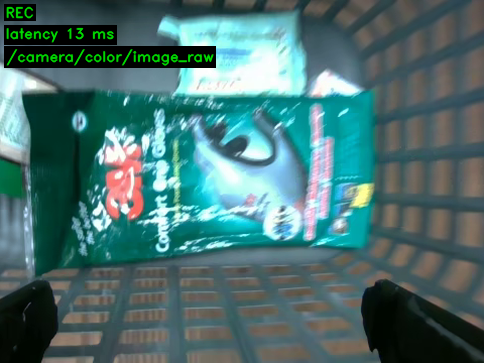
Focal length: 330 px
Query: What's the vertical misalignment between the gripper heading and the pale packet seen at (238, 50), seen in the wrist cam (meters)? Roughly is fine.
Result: up: 0.05
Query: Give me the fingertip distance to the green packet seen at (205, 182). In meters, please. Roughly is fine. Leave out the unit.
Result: 0.18
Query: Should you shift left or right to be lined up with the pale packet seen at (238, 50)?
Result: right
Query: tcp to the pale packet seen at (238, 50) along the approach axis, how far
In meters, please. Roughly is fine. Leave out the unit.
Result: 0.23
